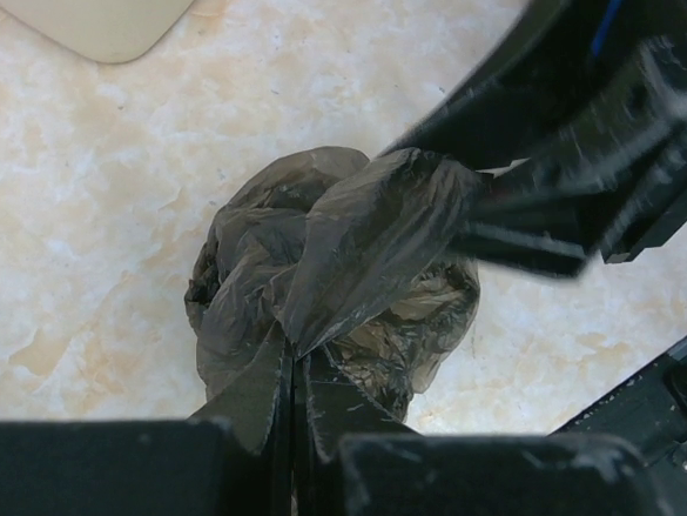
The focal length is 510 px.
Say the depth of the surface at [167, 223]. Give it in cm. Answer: Approximately 38.4 cm.
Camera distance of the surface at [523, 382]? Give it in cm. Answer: Depth: 43.0 cm.
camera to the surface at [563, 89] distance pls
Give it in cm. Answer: Depth: 18.7 cm.
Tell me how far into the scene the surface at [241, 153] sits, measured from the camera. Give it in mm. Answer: Estimated at 416 mm.
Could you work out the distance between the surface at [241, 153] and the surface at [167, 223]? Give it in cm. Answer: Roughly 8.5 cm.
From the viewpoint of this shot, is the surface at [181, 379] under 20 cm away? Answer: No.
